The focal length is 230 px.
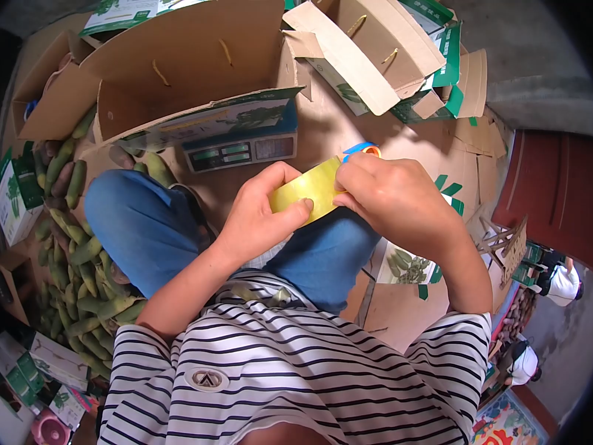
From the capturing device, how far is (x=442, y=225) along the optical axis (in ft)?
0.518

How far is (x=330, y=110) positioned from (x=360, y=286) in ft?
2.248

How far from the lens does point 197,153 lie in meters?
0.584

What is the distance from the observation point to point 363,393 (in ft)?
0.563

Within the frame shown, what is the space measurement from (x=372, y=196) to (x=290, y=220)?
0.249 ft

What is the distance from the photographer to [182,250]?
37.0cm

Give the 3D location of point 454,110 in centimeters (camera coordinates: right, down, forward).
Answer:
(48.1, -33.2, 49.6)

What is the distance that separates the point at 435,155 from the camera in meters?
0.809

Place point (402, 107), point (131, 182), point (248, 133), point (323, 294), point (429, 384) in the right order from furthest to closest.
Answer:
1. point (402, 107)
2. point (248, 133)
3. point (323, 294)
4. point (131, 182)
5. point (429, 384)

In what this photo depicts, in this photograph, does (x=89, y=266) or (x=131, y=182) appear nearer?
(x=131, y=182)

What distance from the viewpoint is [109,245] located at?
0.887 feet

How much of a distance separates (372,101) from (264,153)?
0.349m

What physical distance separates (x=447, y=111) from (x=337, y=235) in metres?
0.557

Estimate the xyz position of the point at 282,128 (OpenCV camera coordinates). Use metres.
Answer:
(-0.036, -0.259, 0.594)

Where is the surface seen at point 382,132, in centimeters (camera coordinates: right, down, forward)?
(31.7, -32.6, 74.6)

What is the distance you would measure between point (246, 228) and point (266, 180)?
0.050 m

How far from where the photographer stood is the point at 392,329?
39.36 inches

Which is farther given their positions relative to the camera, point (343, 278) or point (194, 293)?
point (343, 278)

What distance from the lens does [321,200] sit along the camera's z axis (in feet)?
0.774

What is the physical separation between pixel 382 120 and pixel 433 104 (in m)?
0.250

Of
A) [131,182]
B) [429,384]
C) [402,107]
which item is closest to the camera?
[429,384]

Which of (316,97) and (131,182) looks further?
(316,97)

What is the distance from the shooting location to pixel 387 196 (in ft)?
0.524
